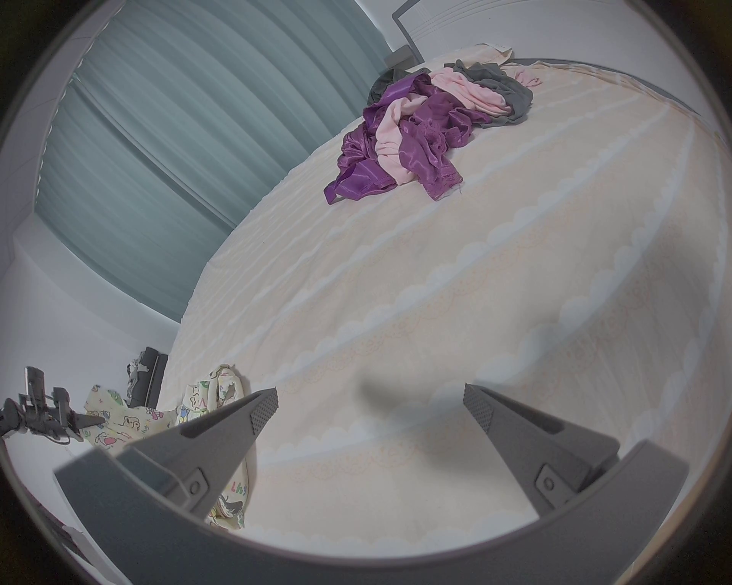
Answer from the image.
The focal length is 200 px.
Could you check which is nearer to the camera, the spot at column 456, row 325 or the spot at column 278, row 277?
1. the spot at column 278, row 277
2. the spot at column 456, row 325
2.
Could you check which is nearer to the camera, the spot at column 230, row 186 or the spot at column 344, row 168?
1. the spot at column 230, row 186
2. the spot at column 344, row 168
2.
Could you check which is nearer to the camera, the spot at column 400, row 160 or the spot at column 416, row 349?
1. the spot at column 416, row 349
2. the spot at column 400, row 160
1.
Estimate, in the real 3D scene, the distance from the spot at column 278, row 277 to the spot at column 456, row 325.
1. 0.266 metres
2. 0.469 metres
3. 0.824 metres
1.
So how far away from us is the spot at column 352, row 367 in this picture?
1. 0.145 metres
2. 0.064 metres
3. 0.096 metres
1.
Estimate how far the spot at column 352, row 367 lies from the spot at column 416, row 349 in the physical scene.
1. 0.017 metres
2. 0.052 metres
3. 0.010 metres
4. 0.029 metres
2.
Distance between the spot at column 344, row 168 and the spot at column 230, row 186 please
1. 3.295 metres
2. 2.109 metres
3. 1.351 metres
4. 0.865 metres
3.
